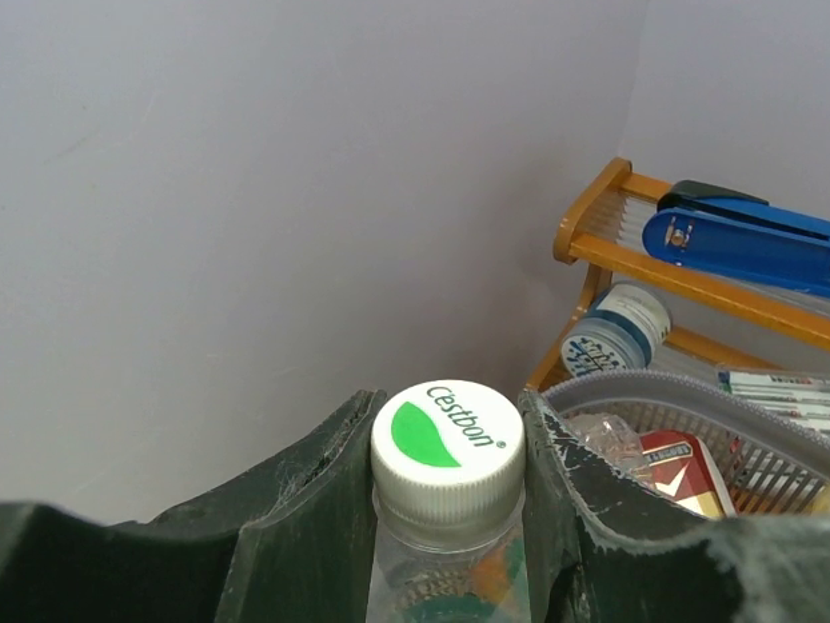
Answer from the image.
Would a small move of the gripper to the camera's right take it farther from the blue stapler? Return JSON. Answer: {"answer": "no"}
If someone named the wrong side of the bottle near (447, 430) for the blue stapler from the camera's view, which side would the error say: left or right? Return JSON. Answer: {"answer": "left"}
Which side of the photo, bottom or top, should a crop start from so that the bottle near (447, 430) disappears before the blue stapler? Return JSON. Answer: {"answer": "bottom"}
